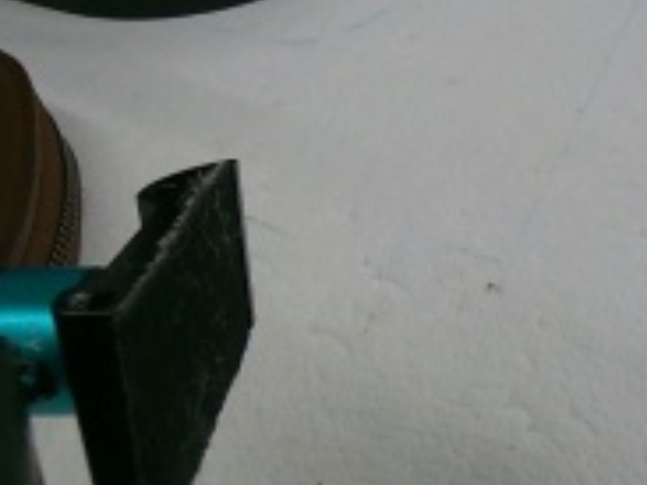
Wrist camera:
farther from viewpoint pixel (167, 235) vs pixel (415, 210) ... pixel (415, 210)
farther from viewpoint pixel (192, 423) vs pixel (563, 33) ... pixel (563, 33)
farther from viewpoint pixel (217, 465) vs pixel (189, 93) ... pixel (189, 93)
pixel (189, 93)–pixel (192, 423) distance (centimetres) ... 15.5
measured depth of pixel (475, 430) (centimetres) ... 14.8
pixel (167, 235)–pixel (217, 465) distance (centimetres) ... 7.8
Distance (pixel (415, 210), pixel (475, 430)) (centimetres) ... 6.0
